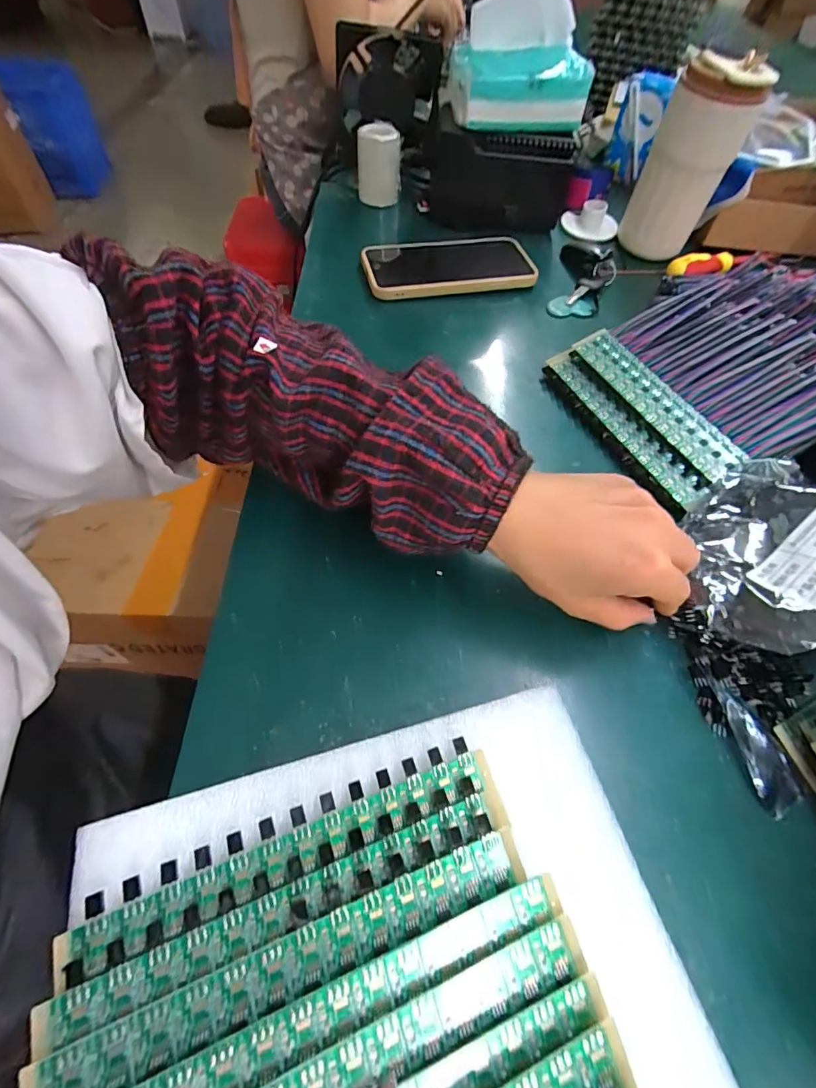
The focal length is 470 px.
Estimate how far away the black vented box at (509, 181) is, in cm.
51.2
